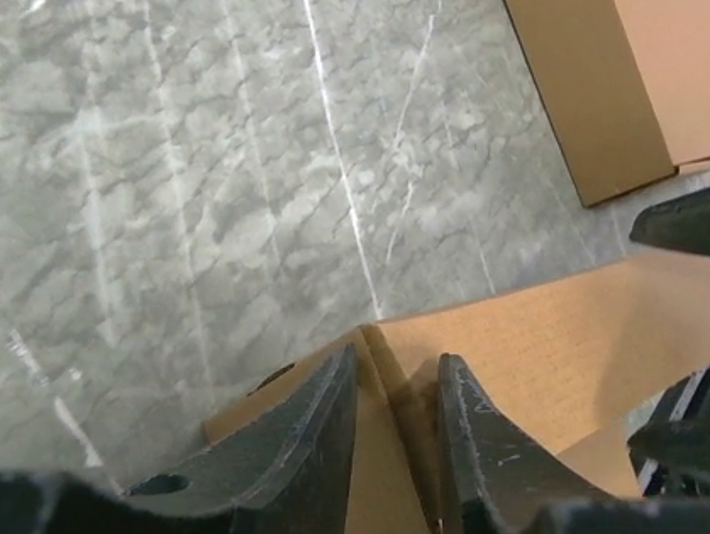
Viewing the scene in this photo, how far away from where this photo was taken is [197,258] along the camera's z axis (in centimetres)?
23.4

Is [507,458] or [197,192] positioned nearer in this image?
[507,458]

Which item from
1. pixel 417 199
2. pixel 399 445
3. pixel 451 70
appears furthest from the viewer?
pixel 451 70

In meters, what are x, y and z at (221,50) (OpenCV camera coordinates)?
(-0.051, -0.083, 0.264)

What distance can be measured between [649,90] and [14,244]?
31.7 centimetres

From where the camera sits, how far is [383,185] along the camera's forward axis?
0.298 metres

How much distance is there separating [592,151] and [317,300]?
8.47 inches

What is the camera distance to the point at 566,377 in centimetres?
17.2

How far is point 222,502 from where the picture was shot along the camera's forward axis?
0.231 ft

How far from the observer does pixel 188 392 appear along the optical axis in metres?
0.219

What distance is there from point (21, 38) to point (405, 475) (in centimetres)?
18.1

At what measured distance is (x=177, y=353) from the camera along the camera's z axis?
22.0 centimetres

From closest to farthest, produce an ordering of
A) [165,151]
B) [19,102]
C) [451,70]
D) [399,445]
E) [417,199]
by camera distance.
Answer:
[399,445]
[19,102]
[165,151]
[417,199]
[451,70]

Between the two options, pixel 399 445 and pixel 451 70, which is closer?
pixel 399 445

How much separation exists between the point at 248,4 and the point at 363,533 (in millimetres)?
216

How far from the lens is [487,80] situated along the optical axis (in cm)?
37.0

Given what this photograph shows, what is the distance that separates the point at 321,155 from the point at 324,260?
0.152 feet

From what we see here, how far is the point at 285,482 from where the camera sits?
0.080m

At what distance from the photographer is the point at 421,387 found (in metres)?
0.146

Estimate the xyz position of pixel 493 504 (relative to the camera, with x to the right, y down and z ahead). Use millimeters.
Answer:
(14, 24, 66)

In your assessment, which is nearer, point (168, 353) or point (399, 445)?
point (399, 445)

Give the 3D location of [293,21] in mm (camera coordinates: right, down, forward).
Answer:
(-25, -106, 292)
